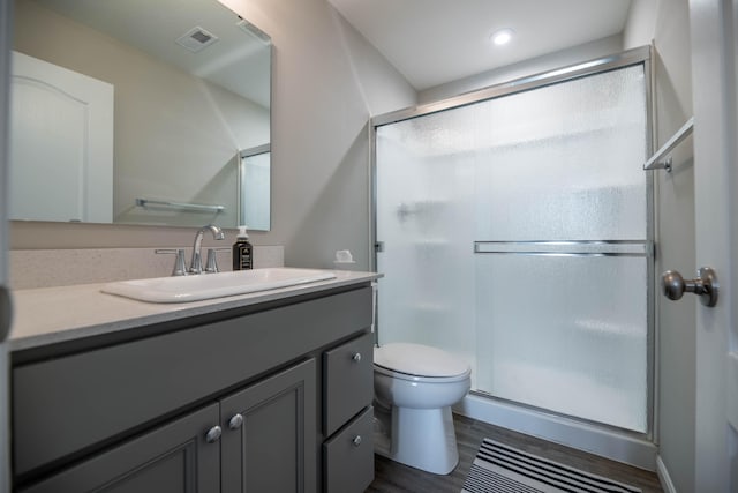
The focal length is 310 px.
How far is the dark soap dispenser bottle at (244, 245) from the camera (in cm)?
120.3
